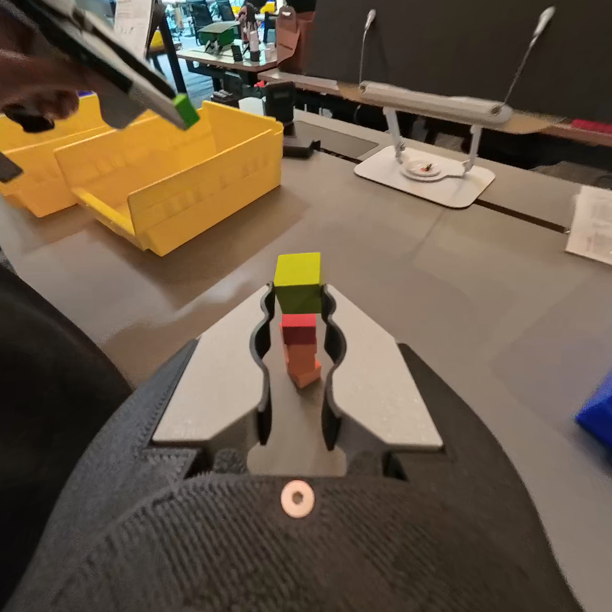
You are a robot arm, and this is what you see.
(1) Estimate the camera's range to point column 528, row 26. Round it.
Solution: roughly 0.32 meters
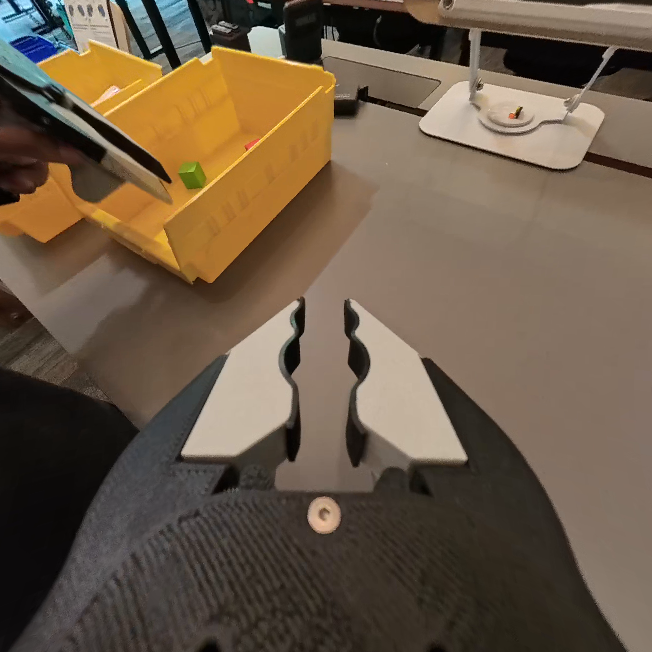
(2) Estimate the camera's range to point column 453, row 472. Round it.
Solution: roughly 0.06 meters
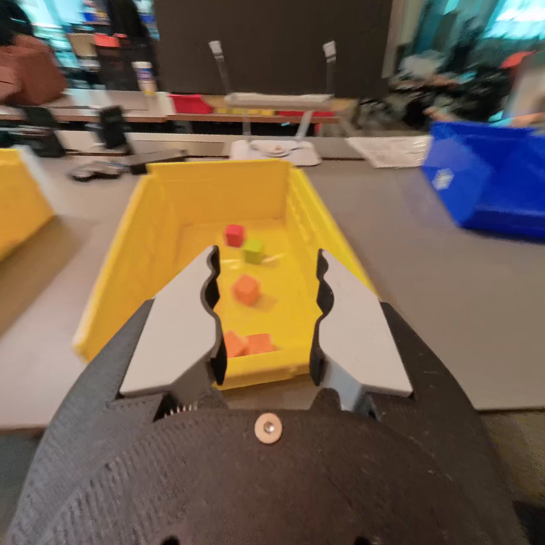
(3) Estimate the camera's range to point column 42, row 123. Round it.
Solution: roughly 0.55 meters
